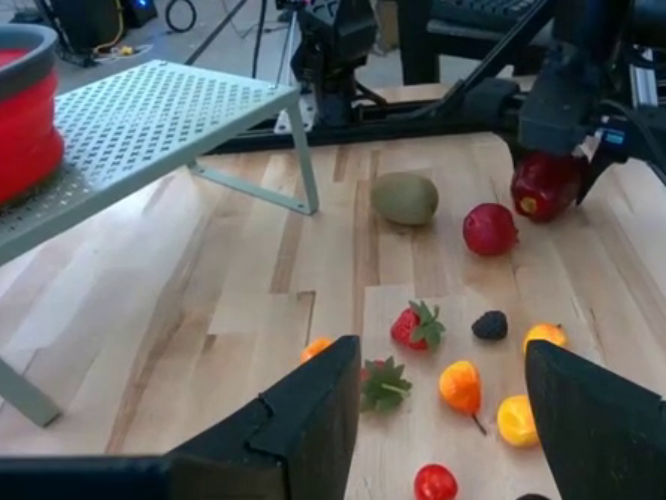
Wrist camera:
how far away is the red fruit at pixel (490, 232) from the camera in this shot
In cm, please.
42.4 cm
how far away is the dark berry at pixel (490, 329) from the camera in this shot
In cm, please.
36.4 cm
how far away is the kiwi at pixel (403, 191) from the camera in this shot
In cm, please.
46.8 cm
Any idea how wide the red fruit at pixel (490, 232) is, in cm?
4.8 cm
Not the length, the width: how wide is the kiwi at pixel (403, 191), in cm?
6.7 cm
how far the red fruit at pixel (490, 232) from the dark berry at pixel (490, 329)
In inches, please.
3.9 in
